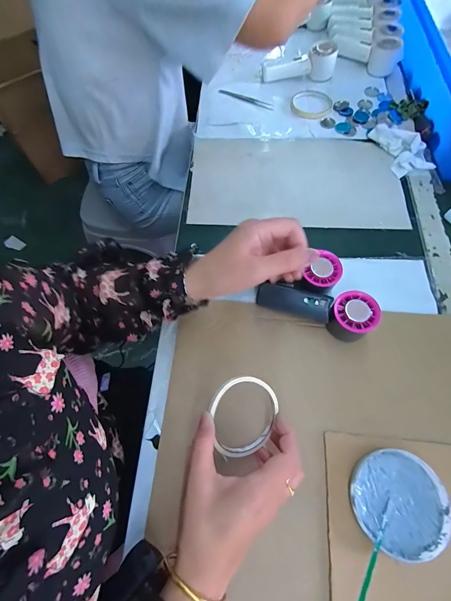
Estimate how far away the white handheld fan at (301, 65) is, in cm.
65.0
